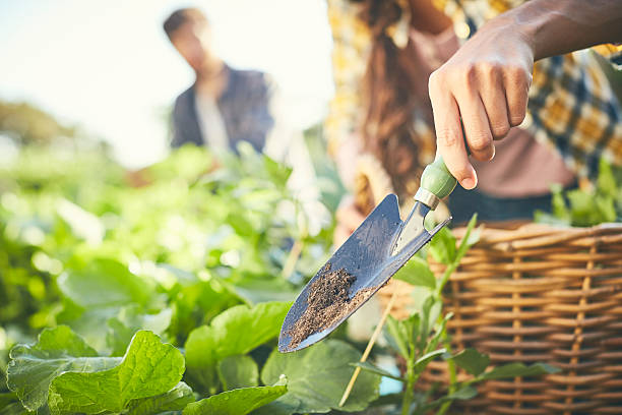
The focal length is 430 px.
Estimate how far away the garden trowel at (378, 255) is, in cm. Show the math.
Opposite edges: (278, 347), (454, 177)
Real size ≈ 25.2 cm
Apparent size = √((454 - 278)² + (347 - 177)²) = 245 px
Depth = focal length · real size / apparent size = 430 · 25.2 / 245 = 44.2 cm
